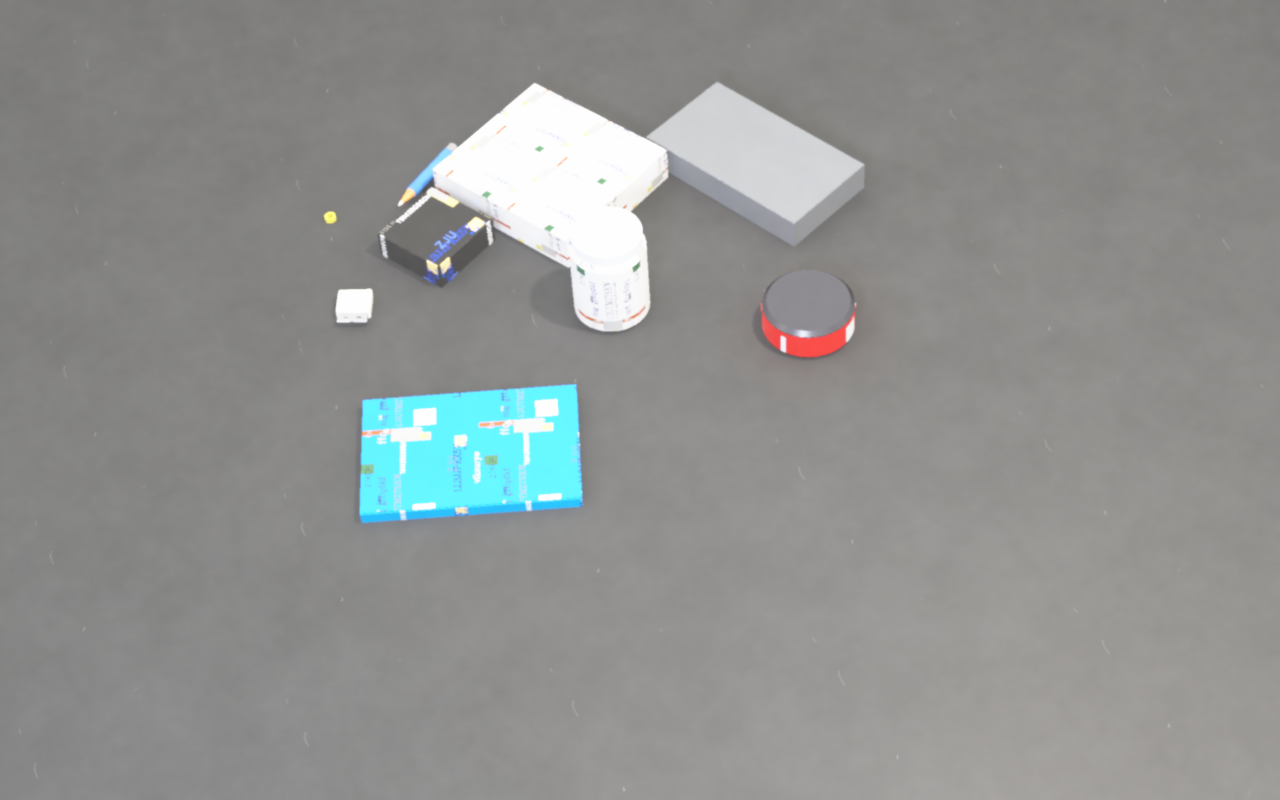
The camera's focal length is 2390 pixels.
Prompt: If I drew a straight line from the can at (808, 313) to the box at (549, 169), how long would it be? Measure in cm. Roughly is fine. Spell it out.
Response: Thirty-one centimetres

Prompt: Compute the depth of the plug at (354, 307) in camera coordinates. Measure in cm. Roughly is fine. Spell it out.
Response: Two hundred twenty-three centimetres

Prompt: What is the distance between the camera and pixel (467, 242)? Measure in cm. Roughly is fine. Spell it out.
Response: Two hundred twenty-six centimetres

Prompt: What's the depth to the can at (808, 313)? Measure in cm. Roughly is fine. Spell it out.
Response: Two hundred seventeen centimetres

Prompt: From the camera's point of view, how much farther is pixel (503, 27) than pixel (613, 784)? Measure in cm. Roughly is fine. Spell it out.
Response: Sixty-two centimetres

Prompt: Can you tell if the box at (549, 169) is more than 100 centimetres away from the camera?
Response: Yep

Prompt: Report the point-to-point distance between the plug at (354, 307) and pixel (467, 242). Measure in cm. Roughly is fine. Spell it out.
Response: Twelve centimetres

